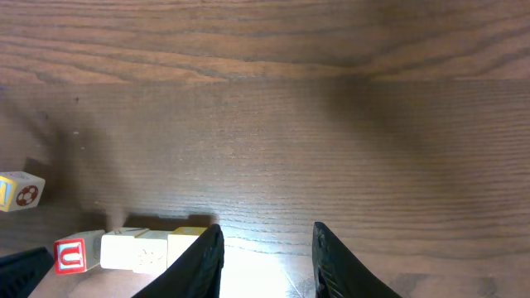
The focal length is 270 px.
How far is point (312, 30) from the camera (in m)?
0.264
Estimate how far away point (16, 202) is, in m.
0.252
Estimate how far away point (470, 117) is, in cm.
24.8
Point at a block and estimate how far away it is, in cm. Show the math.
Location: (21, 185)
Endpoints: (22, 172), (22, 209)
Apparent size = 209 - 172 = 37 px
Physical size ≈ 3.6 cm
Depth = focal length * physical size / apparent size = 270 * 3.6 / 37 = 26.3 cm
